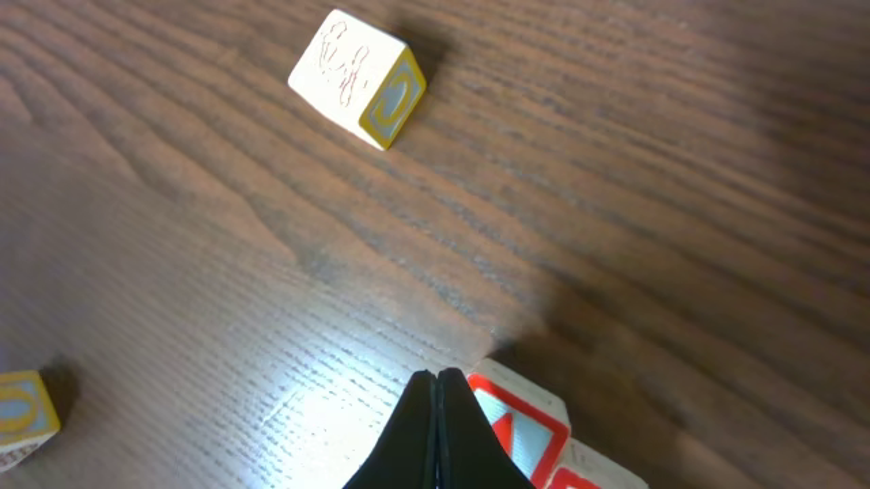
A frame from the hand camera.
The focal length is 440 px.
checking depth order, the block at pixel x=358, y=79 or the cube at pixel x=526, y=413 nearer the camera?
the cube
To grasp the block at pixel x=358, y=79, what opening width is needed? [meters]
0.04 m
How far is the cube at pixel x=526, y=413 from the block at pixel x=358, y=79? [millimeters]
110 mm
